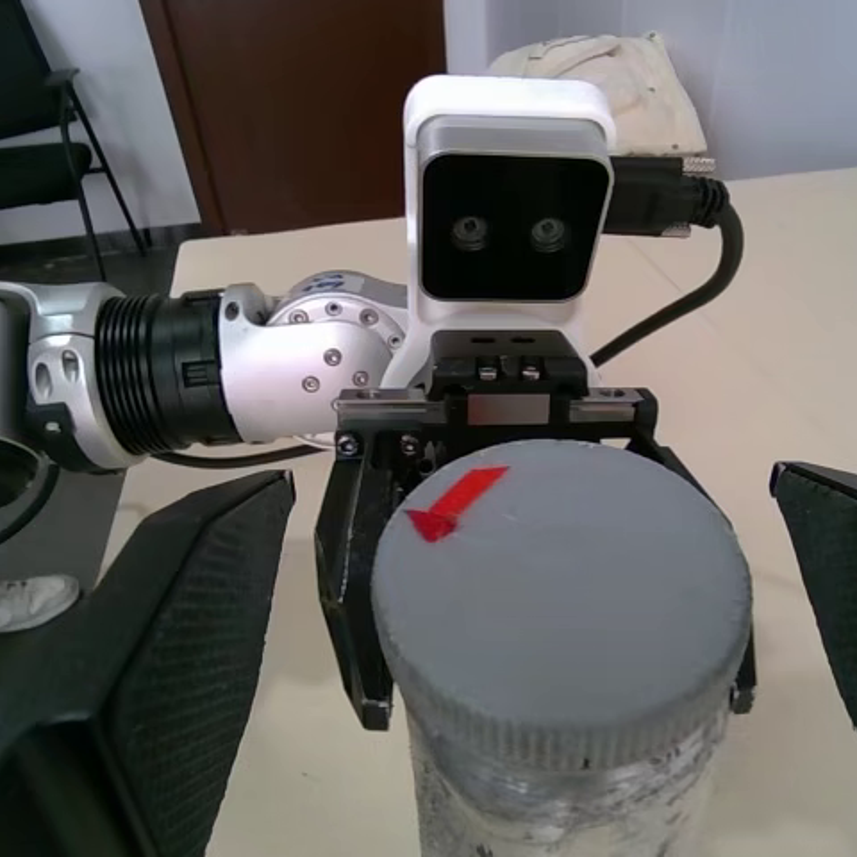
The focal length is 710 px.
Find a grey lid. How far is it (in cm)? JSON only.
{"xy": [566, 634], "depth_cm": 7.7}
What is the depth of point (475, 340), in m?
0.180
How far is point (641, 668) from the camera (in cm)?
7.6
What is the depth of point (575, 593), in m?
0.079
